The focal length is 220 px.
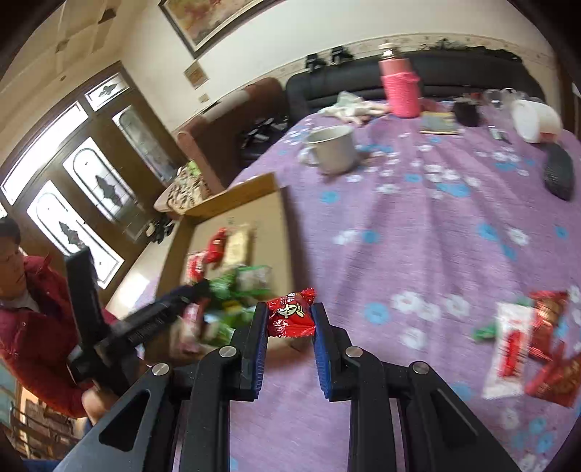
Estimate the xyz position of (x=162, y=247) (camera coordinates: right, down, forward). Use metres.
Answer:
(-1.529, -0.042, 2.442)

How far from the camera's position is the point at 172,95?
209.2 cm

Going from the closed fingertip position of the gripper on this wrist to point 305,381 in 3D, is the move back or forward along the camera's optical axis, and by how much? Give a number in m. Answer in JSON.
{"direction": "forward", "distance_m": 0.045}

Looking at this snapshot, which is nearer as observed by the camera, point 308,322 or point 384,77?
point 308,322

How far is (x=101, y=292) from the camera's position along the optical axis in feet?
7.210

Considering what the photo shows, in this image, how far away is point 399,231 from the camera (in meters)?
0.230

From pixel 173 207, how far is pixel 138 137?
4.968 ft

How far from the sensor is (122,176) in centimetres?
227.6

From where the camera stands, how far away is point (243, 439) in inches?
5.99

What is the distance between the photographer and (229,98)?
126.0cm

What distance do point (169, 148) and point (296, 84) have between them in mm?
2385

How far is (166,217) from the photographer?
271.9 cm

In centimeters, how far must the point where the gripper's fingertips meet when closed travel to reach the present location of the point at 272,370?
10.3

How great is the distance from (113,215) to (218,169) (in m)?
2.067

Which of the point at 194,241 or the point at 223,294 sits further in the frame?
the point at 194,241

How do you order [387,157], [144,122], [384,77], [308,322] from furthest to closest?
[144,122] > [384,77] > [387,157] > [308,322]

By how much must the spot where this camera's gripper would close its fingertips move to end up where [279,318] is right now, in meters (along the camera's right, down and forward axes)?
(-0.005, -0.001, -0.017)

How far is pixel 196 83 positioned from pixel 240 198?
2495 mm

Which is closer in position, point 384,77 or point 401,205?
point 401,205

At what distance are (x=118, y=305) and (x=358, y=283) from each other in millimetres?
2933

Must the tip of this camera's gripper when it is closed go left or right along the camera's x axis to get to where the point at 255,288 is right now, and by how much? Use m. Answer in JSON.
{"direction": "left", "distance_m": 0.036}

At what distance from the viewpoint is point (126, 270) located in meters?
2.512

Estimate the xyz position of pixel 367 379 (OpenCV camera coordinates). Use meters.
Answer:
(0.027, 0.044, 0.063)

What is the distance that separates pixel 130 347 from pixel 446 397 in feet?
0.670

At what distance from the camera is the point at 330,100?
4.075ft

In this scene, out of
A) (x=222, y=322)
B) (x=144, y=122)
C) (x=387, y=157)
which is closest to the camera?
(x=222, y=322)

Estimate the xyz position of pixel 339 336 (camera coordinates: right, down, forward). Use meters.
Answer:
(0.023, 0.039, 0.093)
